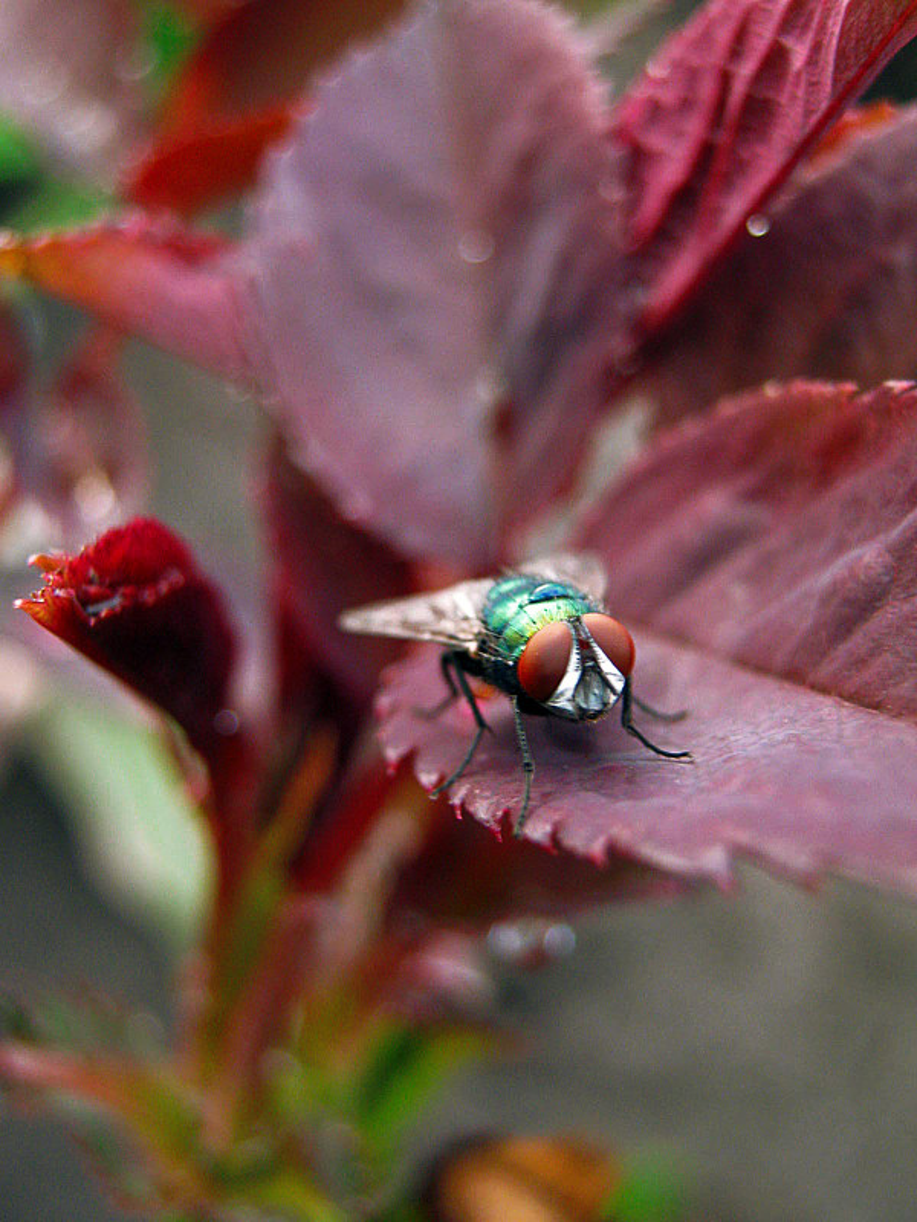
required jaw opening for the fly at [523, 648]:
0.8 cm
